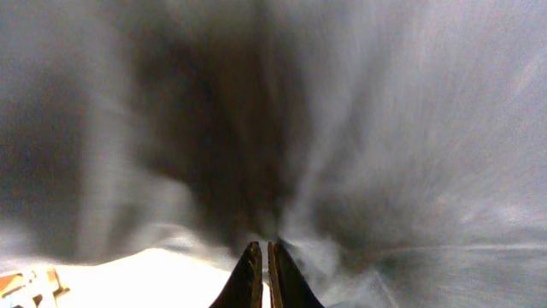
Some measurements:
Need the left-right offset of the blurred grey sheet at (x=384, y=128) wrt the fingertips. I need it in centimeters.
right by 3.5
How far past the fingertips, in the pointing direction, is the blurred grey sheet at (x=384, y=128), in centimeters? Just the number.
0.9
Looking at the wrist camera feed, what's the up/down separation between the blurred grey sheet at (x=384, y=128) and the gripper's pointing line, in centimeters?
up by 4.3
